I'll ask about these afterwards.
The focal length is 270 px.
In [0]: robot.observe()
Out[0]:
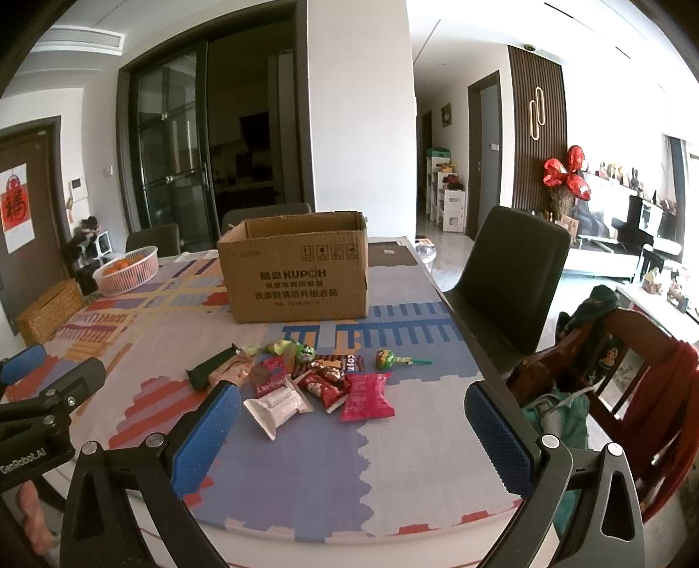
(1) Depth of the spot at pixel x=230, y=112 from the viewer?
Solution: Approx. 57.6 in
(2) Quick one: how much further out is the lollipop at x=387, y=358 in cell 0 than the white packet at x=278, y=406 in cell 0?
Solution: Approx. 2.9 in
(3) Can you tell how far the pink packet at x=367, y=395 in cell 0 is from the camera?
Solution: Approx. 10.4 in
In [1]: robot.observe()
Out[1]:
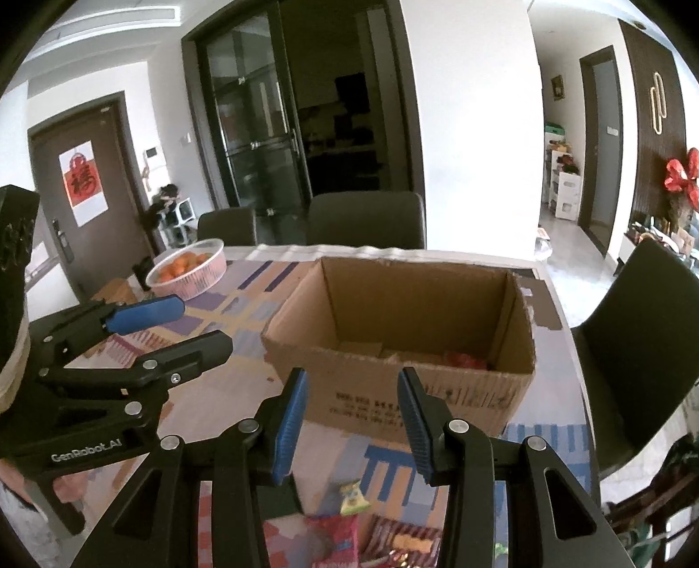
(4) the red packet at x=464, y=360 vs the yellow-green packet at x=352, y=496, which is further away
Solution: The red packet
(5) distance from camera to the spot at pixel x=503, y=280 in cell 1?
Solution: Approx. 10.3 in
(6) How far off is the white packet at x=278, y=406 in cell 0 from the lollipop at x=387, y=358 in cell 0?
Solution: Approx. 5.6 in
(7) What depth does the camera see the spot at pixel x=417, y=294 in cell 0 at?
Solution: Approx. 20.0 in
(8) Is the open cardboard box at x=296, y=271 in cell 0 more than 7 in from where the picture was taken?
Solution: Yes
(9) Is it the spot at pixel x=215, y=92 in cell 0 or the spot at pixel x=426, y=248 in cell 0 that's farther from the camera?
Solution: The spot at pixel x=426, y=248 in cell 0
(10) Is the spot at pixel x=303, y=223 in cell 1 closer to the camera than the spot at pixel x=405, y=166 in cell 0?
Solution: No
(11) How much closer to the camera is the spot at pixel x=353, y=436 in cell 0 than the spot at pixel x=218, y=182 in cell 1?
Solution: 61.2 in
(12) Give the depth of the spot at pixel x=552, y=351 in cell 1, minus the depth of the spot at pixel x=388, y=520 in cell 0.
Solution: 6.4 in
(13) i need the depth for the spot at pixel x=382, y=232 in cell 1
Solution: Approx. 30.2 in
